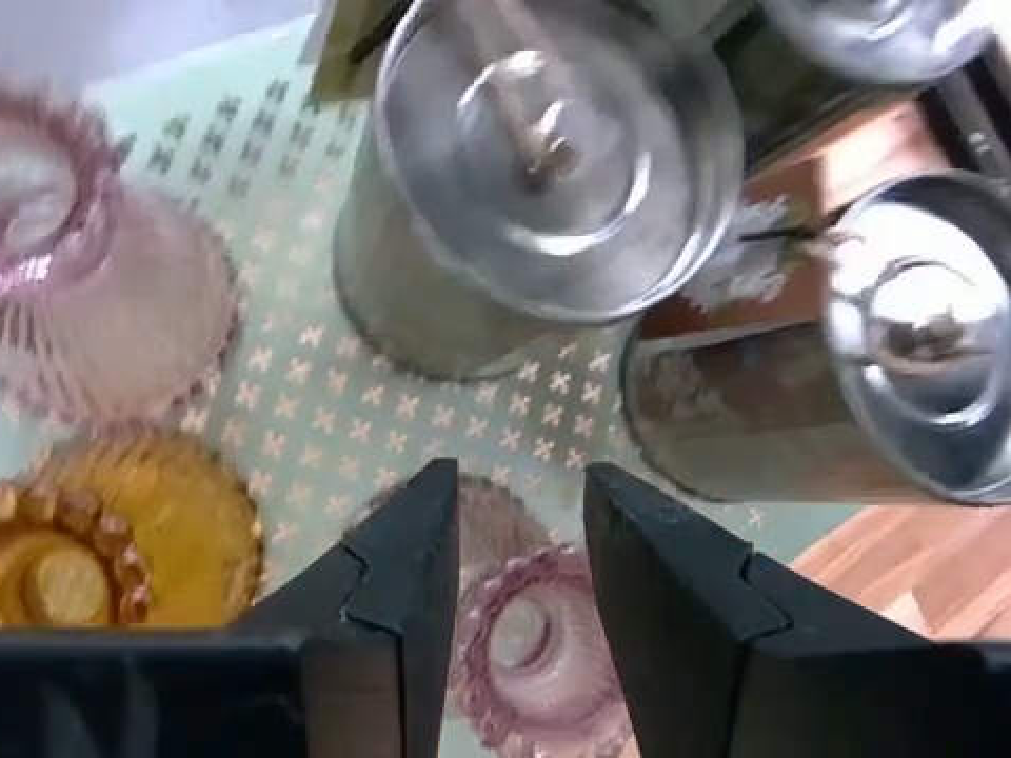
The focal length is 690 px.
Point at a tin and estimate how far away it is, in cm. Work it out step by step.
Location: (917, 399)
Opposite edges: (863, 198), (863, 500)
Size in the image = 500 − 198 = 302 px
Physical size ≈ 7.0 cm
Depth = focal length × physical size / size in the image = 690 × 7.0 / 302 = 16.0 cm
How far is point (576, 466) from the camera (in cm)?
21.9
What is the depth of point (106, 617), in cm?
10.6
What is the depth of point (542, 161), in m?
0.133
